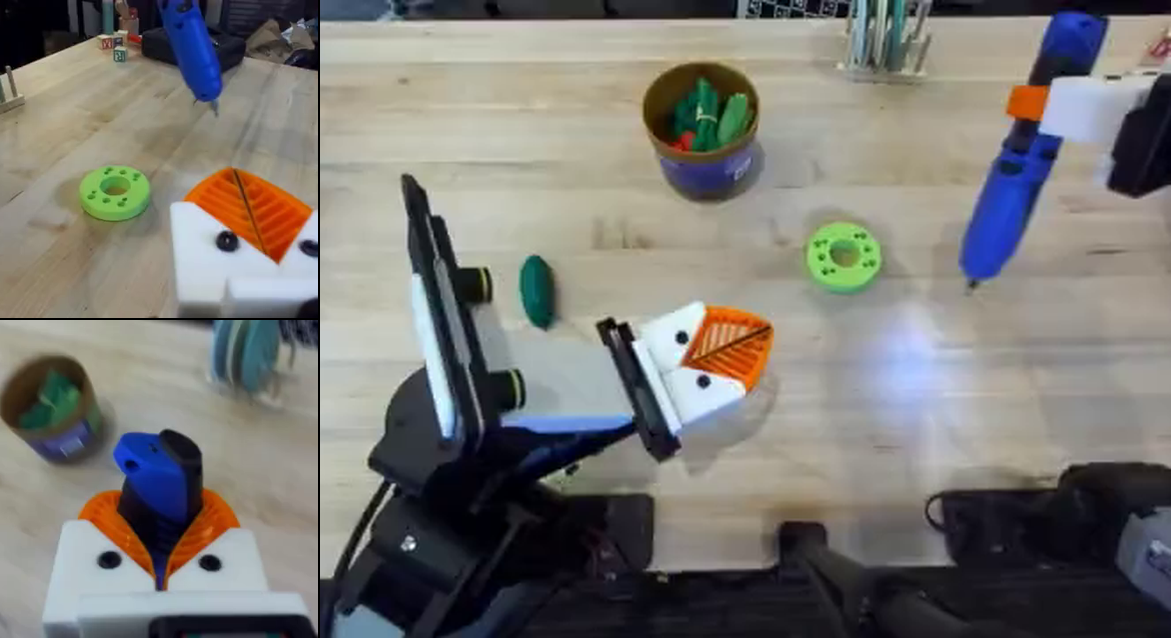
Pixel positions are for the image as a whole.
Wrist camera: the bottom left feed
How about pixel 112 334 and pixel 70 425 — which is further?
pixel 112 334

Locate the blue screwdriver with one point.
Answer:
(157,479)

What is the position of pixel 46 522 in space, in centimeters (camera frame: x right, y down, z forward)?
(-16.7, 6.5, 47.7)

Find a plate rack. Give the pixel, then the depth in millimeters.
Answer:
[271, 399], 505 millimeters

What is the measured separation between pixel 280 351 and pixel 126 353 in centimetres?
27.1

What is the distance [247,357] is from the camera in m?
0.44

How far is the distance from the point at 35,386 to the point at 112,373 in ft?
0.47

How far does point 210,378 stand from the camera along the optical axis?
1.797ft

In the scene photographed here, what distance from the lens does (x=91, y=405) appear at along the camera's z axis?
456 mm

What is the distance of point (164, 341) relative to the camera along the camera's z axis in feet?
1.97

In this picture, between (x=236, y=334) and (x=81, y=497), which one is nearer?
(x=236, y=334)

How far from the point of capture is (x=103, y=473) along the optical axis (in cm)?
50.1

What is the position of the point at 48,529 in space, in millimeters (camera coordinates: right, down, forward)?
(-161, 74, 471)

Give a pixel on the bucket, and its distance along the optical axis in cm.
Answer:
[56,408], 44.7 cm

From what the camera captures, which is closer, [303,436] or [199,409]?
[303,436]

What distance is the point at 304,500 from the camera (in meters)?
0.45

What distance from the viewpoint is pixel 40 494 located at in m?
0.50

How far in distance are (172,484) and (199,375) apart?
441 mm

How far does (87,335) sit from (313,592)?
0.58 metres

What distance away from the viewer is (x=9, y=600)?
43.4 cm
